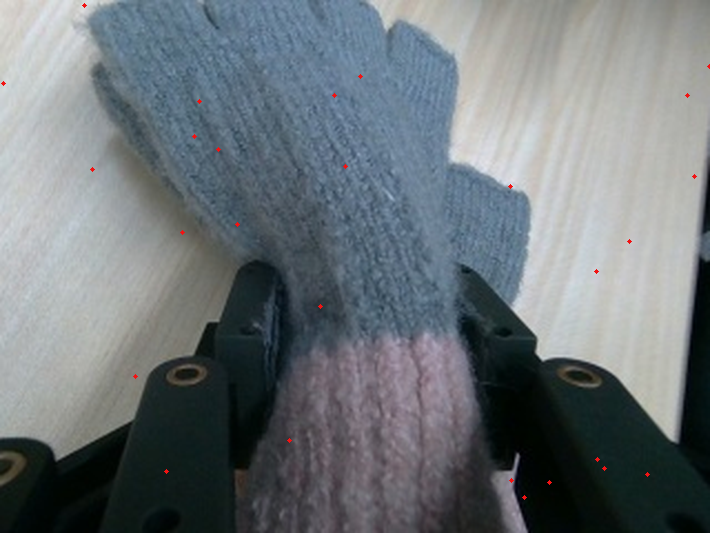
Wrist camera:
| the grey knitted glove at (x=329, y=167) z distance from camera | 8.1 cm |
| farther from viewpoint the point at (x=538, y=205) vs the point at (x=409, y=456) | the point at (x=538, y=205) |
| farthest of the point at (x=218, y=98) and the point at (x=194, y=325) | the point at (x=194, y=325) |
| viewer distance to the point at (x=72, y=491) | 5.9 cm |
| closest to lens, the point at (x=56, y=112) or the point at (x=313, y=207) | the point at (x=313, y=207) |
